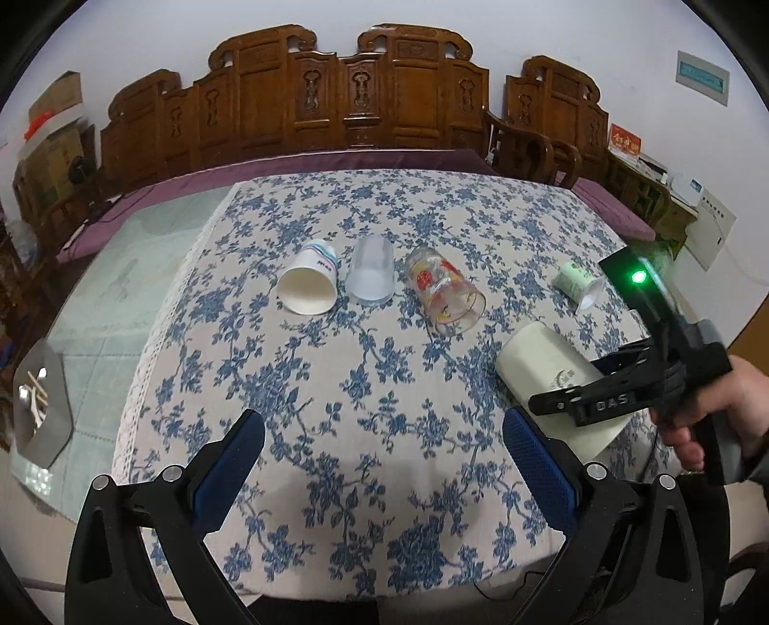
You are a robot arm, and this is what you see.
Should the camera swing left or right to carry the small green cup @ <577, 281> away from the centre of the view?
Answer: Left.
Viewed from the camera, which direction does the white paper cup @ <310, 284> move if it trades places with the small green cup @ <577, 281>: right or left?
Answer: Right.
